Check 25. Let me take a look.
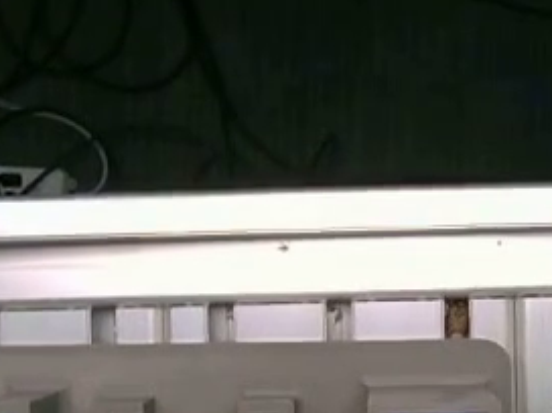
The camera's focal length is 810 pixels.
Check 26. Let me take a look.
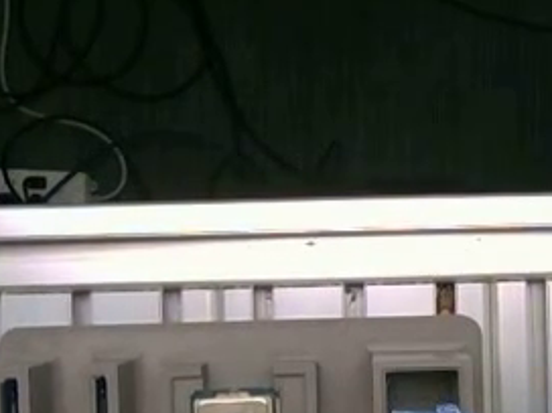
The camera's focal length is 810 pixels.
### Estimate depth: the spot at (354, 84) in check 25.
43.8 in

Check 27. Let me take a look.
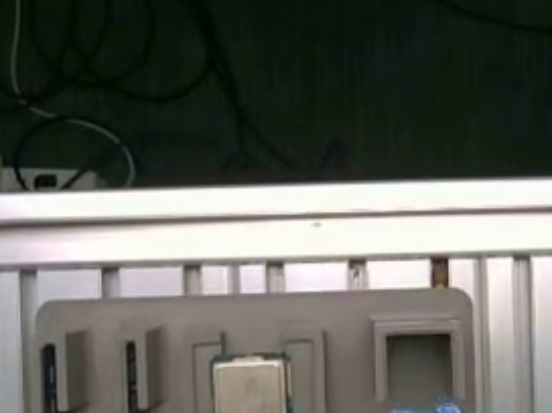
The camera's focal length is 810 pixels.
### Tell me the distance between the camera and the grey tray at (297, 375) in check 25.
10.3 in

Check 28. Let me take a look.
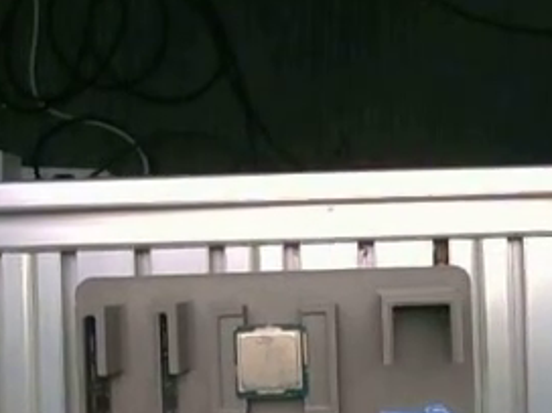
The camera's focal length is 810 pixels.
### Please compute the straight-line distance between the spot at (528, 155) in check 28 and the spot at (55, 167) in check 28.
29.8 in

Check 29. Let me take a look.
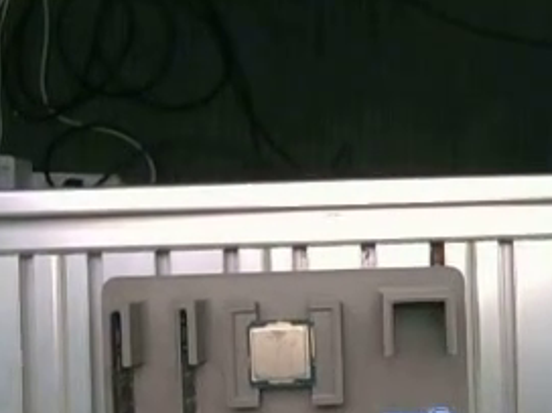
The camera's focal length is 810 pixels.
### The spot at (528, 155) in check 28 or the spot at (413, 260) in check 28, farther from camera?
The spot at (528, 155) in check 28

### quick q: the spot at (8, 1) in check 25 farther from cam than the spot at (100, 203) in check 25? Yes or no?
Yes

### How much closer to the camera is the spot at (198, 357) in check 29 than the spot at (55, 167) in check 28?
36.0 in

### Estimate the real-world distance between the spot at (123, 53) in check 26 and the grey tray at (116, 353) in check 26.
38.5 in

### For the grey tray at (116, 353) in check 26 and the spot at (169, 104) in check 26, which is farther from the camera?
The spot at (169, 104) in check 26

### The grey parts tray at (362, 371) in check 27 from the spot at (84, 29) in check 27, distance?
42.0 in

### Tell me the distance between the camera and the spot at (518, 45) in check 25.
42.8 in

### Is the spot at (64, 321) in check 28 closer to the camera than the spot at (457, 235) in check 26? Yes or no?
No

